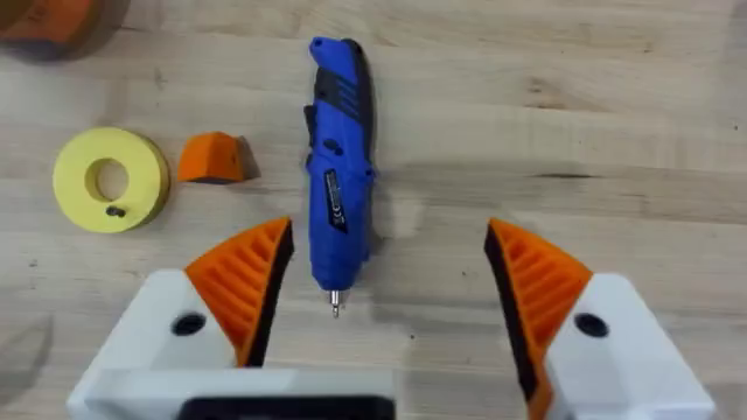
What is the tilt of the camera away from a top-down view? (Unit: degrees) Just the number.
2

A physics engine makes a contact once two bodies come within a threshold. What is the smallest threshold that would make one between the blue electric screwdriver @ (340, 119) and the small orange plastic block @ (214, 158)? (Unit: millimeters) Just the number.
54

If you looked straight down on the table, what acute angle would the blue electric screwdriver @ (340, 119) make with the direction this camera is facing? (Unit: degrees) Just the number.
2

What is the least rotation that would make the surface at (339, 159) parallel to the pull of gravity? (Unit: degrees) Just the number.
83

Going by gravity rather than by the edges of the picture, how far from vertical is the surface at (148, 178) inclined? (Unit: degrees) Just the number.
89

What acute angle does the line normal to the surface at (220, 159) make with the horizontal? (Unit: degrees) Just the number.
3

